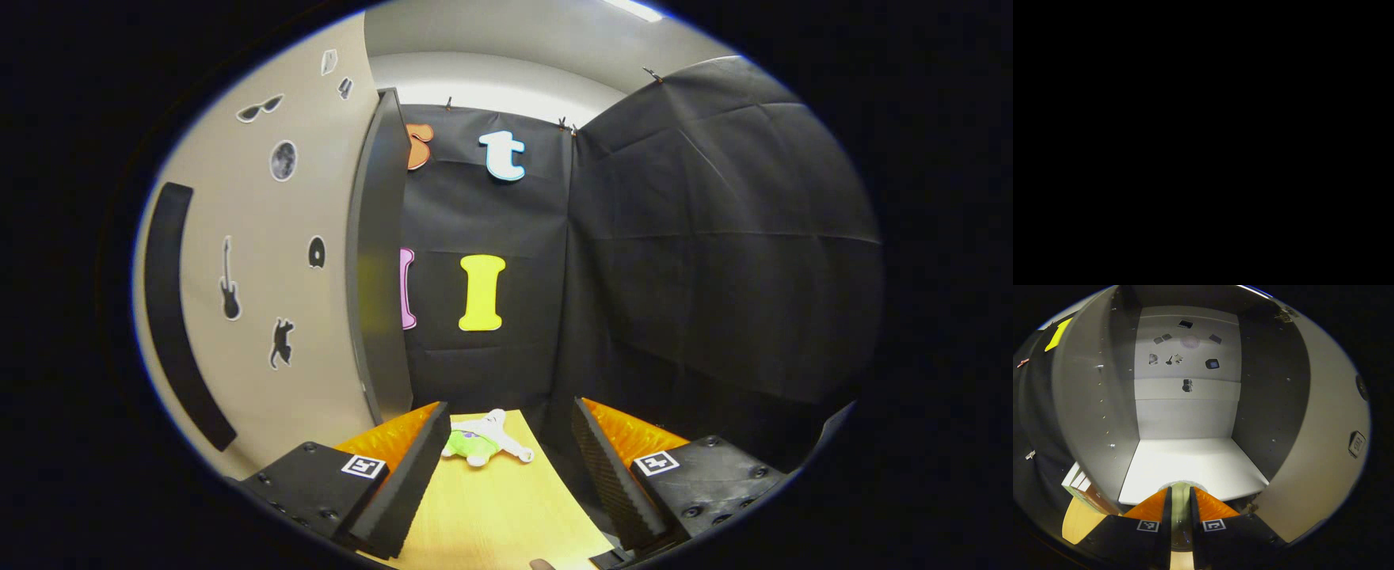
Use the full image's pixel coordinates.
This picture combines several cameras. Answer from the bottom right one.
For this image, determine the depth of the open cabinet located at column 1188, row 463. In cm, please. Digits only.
33.1
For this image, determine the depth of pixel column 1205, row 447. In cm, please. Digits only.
42.1
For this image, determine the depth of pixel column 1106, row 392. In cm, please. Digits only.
17.2
